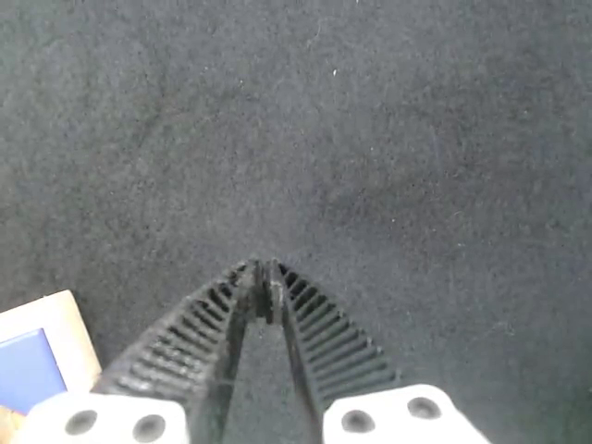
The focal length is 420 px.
Input: At what distance from the camera does the spot at pixel x=44, y=131 appear?
[A] 8.5 centimeters
[B] 16.3 centimeters
[C] 31.2 centimeters
Output: B
Input: At what distance from the camera does the spot at pixel x=155, y=272 appear?
[A] 9.6 centimeters
[B] 26.9 centimeters
[C] 16.1 centimeters
Output: C
Input: At what distance from the camera does the spot at pixel x=420, y=207 appear?
[A] 87.9 centimeters
[B] 27.3 centimeters
[C] 15.3 centimeters
[D] 49.0 centimeters
Output: C
